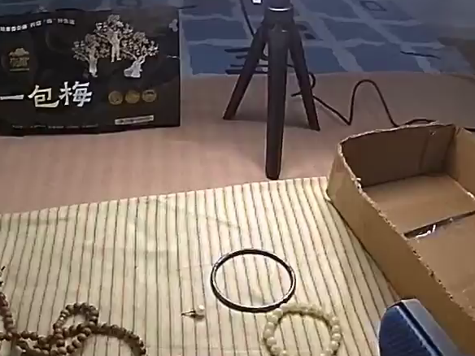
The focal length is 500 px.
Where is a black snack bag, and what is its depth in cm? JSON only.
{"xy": [82, 72], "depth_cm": 56.7}
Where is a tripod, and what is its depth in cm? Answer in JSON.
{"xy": [276, 51], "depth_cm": 50.1}
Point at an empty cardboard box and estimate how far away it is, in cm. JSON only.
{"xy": [467, 231], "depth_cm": 42.1}
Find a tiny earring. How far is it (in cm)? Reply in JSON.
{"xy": [192, 312], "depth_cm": 37.0}
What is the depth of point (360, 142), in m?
0.457
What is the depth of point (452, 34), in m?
1.792
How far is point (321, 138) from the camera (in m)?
0.582
